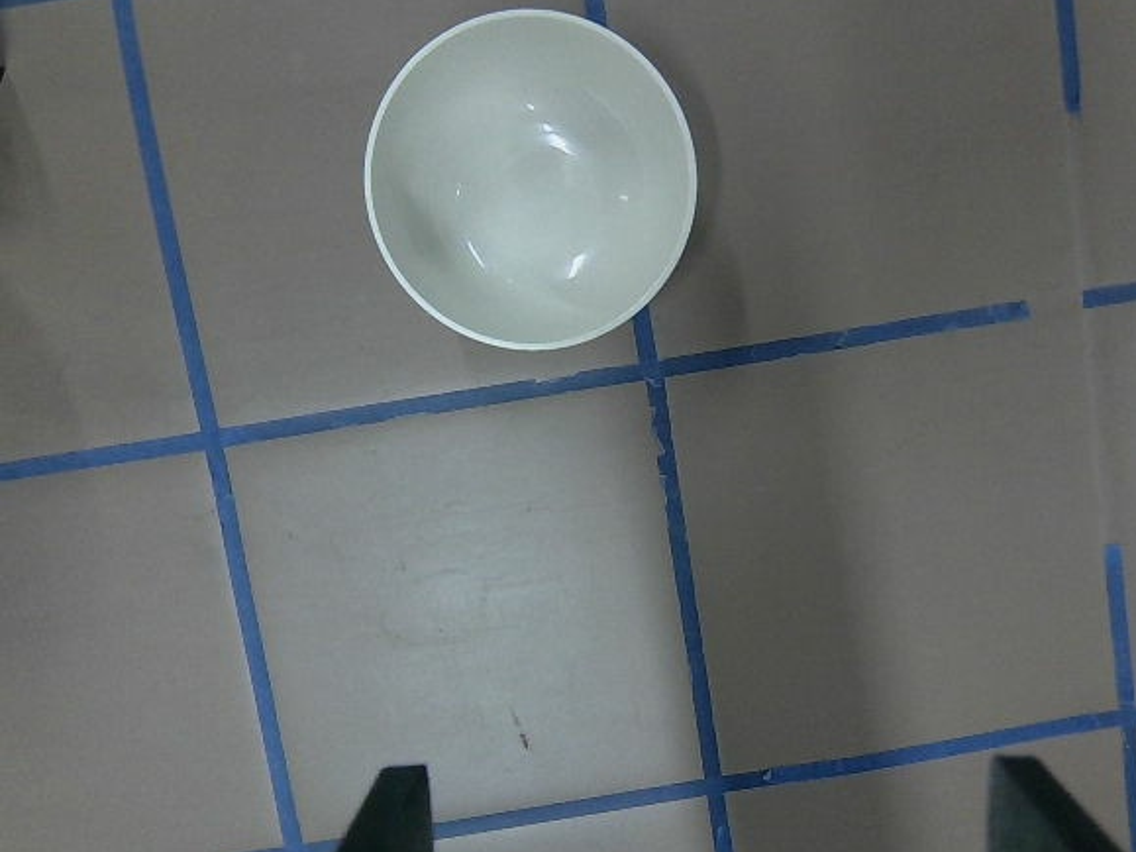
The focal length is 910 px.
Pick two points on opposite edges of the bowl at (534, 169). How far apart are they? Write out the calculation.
Physical size ~ 15.4 cm
Opposite edges: (365, 179), (695, 179)
Size in the image = 695 - 365 = 330 px
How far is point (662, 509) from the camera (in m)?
0.502
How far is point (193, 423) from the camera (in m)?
0.487
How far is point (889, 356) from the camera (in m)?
0.496
